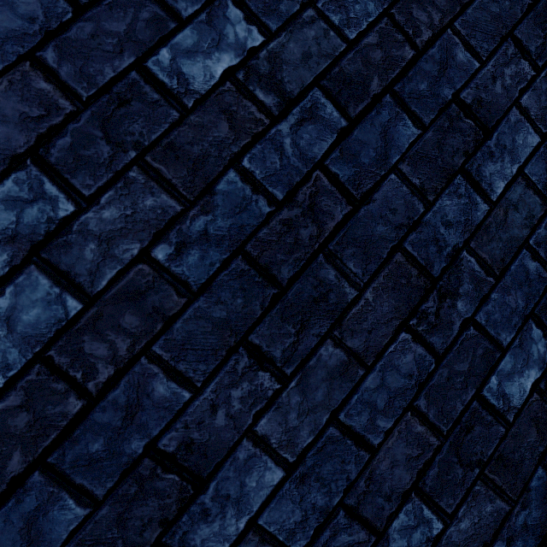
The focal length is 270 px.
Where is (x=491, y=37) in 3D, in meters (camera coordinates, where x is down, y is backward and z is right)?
(-0.88, -1.02, 0.81)

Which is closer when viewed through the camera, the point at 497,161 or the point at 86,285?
the point at 86,285

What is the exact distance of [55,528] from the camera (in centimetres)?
70

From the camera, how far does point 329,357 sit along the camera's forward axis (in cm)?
85

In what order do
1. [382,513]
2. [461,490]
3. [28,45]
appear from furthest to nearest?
1. [461,490]
2. [382,513]
3. [28,45]

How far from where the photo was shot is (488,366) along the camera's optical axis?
0.97 meters

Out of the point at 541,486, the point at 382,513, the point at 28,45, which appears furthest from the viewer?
the point at 541,486

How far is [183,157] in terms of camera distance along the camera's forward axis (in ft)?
2.59

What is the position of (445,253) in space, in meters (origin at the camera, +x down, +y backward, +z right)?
(-0.07, -0.95, 0.60)

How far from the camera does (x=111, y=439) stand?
728 mm

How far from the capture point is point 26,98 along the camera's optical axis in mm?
716

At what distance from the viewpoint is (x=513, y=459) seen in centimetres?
97

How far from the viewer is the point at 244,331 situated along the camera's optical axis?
81 cm

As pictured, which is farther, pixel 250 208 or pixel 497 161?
pixel 497 161

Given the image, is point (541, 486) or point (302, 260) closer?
point (302, 260)

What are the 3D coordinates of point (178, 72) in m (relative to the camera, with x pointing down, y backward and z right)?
(-0.58, -0.79, -0.28)

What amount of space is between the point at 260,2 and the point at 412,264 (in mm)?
959

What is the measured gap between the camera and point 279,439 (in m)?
0.81

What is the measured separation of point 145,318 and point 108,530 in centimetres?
56

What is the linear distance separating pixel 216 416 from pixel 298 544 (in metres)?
0.46

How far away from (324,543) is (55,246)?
1.15 metres

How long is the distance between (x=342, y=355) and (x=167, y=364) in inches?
20.6

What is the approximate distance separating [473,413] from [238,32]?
1.46 m
